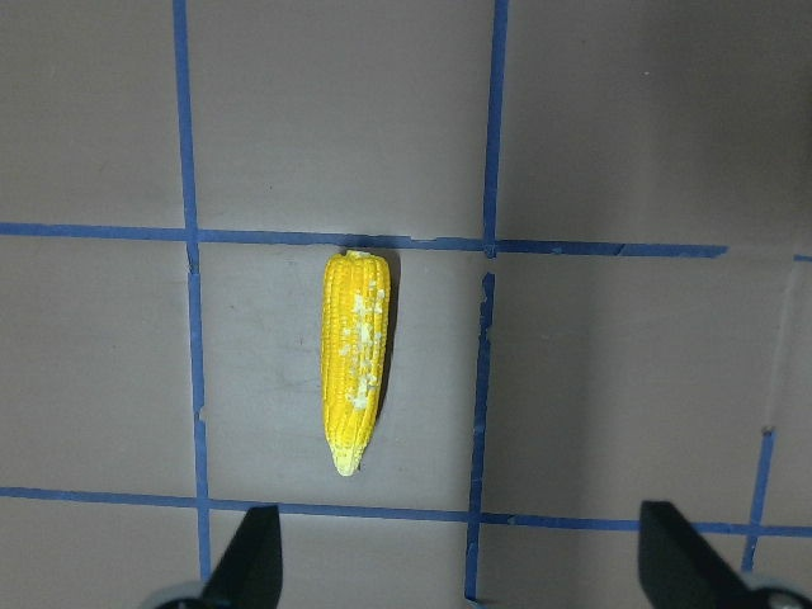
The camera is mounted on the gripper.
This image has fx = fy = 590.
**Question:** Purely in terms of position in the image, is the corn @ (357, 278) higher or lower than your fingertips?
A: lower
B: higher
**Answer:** B

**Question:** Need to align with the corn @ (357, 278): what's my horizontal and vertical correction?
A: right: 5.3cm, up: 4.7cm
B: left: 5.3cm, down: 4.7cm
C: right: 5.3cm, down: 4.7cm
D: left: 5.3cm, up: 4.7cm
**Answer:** D

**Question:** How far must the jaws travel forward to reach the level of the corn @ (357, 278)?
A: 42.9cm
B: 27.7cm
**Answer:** B

